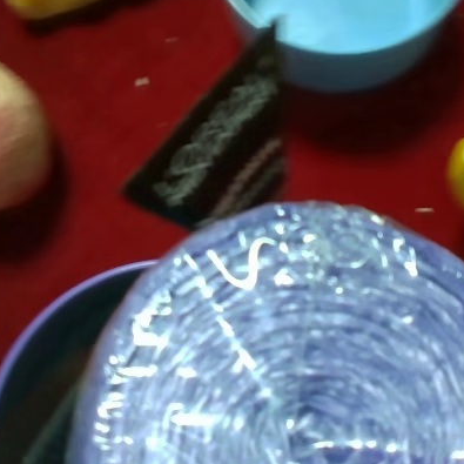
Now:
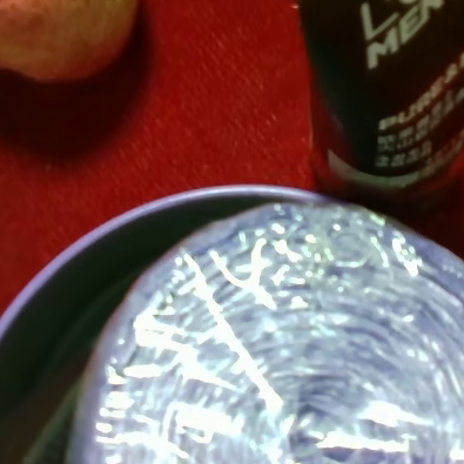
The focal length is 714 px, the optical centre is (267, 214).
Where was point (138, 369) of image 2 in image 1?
moved
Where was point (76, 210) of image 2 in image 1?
[33, 293]
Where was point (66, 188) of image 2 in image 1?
[23, 279]
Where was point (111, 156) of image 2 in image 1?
[50, 251]
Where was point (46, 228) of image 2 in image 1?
[14, 309]
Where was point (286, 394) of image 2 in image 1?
moved
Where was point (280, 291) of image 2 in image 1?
moved
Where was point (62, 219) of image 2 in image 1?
[24, 300]
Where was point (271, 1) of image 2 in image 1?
[144, 123]
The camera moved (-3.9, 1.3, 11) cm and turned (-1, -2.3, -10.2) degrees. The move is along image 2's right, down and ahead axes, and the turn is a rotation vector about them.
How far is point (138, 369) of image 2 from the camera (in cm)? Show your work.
Match in image 1: it moved, so can't triangulate
Depth by eye ≈ 8.4 cm
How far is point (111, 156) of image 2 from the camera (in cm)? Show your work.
Match in image 1: (50, 251)
Lens distortion: small
Without the rotation = (50, 251) rotated by (1, 2.3, 10.2) degrees = (79, 202)
Disparity in y = 202 − 156 = 46 px
Pixels from centre = 202 − 214 = -12 px
Depth = (focal length × move down − pixels from centre × move ahead) / disparity = (714 × 1.3 − (-12) × 11) / 46 = (928.2 − (-132)) / 46 = 1060.2 / 46 = 23.0 cm
